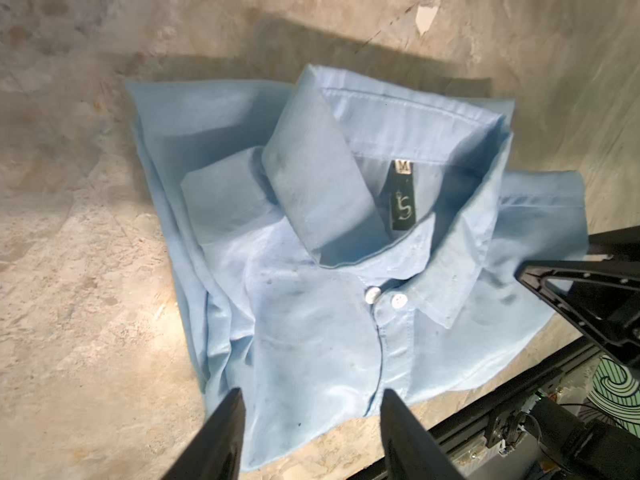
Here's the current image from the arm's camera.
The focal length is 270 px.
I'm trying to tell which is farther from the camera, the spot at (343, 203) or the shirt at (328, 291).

the shirt at (328, 291)

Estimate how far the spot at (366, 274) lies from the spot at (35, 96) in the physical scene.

16.7 centimetres

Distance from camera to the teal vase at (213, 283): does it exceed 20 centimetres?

not found

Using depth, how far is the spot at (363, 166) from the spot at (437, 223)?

5.7 centimetres

